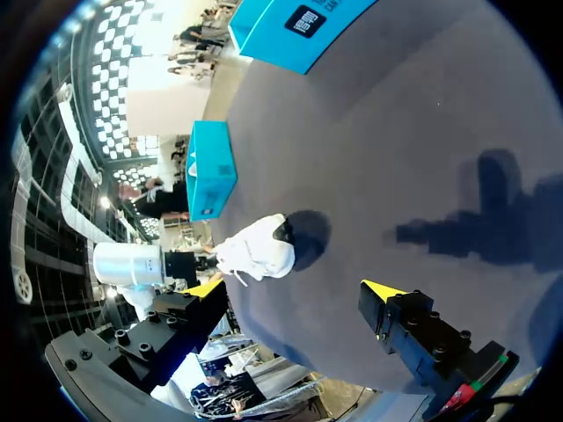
What's the distance to the shoe at (260, 251) from the camera position? I need it in centimetres. Answer: 28.7 centimeters
distance from camera to the blue box at (209, 189)? I need it in centimetres. Answer: 59.9 centimeters
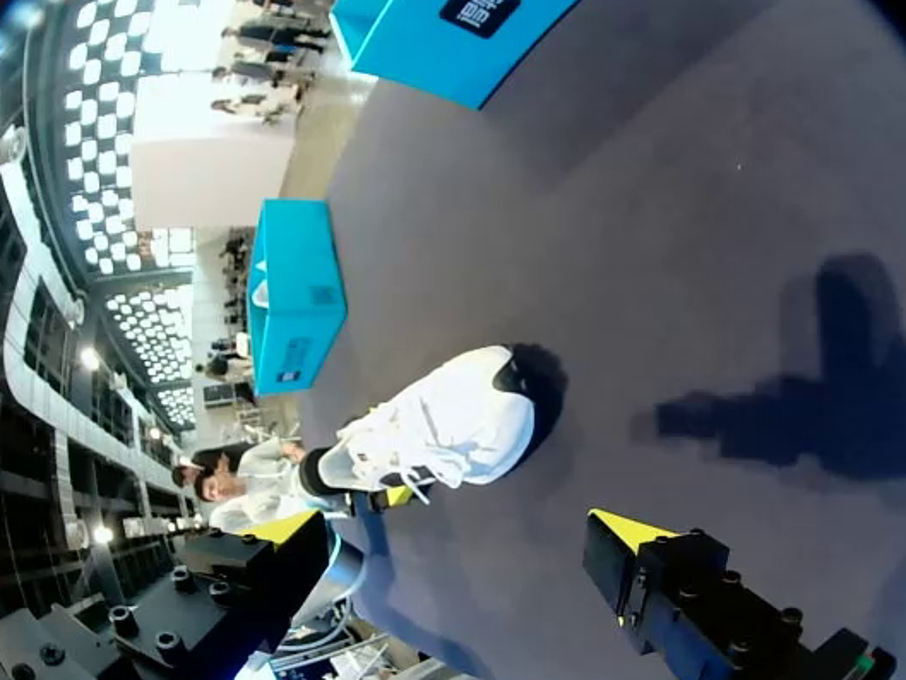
What's the distance to the shoe at (458, 427) from the camera position? I need it in centimetres. Answer: 26.6 centimeters
